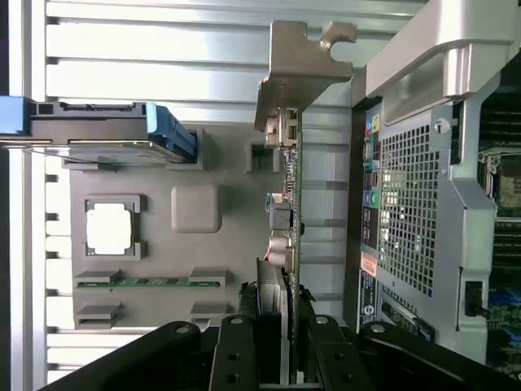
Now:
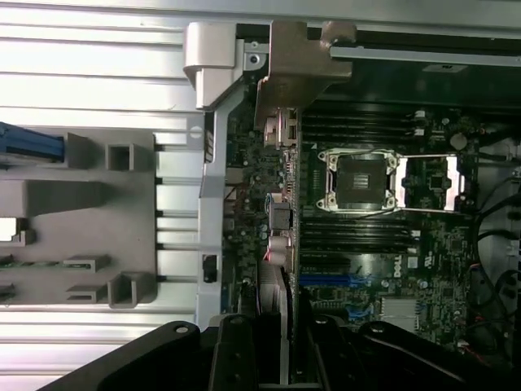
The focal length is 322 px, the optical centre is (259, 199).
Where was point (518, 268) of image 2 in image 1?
out of view
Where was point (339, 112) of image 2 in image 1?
[501, 106]
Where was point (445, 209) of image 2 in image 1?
out of view
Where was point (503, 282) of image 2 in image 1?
out of view
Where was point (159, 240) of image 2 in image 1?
hidden
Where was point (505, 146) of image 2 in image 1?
out of view
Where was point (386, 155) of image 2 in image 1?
out of view
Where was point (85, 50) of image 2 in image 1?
[206, 33]
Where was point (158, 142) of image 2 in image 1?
hidden
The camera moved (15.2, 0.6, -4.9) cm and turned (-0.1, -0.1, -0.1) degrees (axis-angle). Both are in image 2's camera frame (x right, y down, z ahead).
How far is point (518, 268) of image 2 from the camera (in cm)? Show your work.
Same point in image 1: out of view, so can't triangulate
Estimated depth ≈ 38.9 cm
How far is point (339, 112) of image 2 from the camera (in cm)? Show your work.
Same point in image 1: (501, 106)
Lens distortion: small
Without the rotation = (501, 106) rotated by (0.1, 0.1, 0.1) degrees = (502, 106)
Shift in x = 502 - 339 = 163 px
Pixels from centre = 502 - 259 = 243 px
Depth = (focal length × move right - pixels from centre × move ahead) / shift = (322 × 15.2 - 243 × (-4.9)) / 163 = (4894.4 - (-1190.7)) / 163 = 6085.1 / 163 = 37.3 cm
